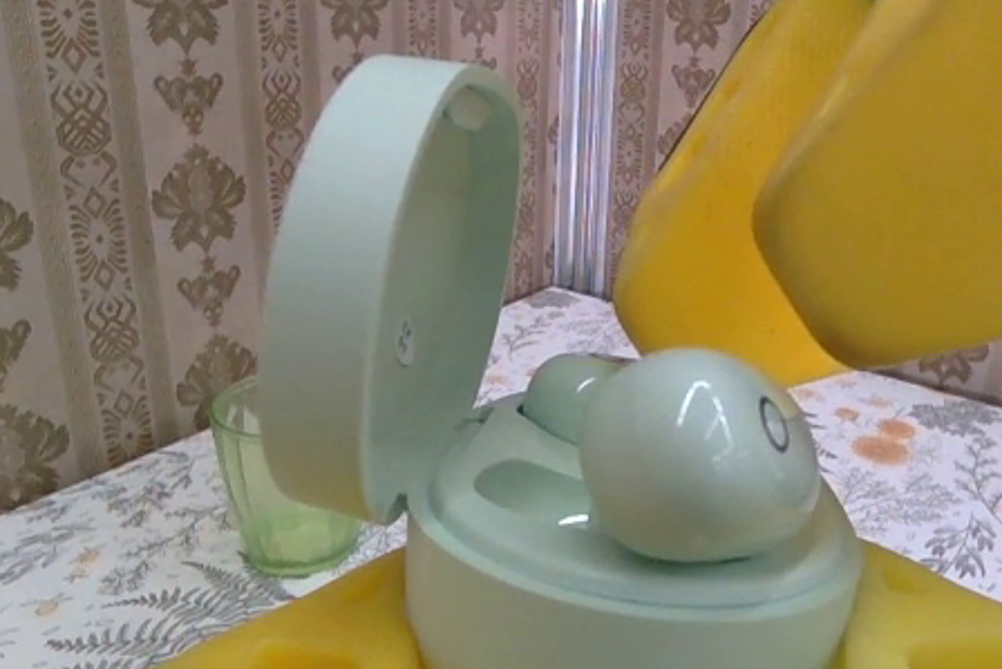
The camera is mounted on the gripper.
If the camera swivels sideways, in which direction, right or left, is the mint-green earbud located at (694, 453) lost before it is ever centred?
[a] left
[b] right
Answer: a
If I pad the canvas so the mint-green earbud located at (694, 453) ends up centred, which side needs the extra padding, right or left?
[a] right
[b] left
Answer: a
